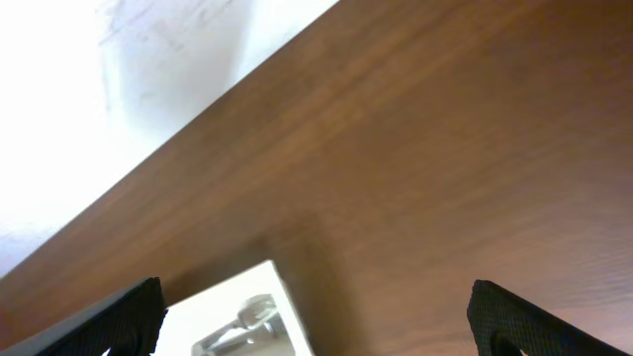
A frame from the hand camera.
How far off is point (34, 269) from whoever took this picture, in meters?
0.708
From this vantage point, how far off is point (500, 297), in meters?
0.080
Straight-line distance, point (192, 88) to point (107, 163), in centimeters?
21.3
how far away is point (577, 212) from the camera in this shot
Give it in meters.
0.292
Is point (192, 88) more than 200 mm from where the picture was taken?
Yes
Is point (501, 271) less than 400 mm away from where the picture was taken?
Yes
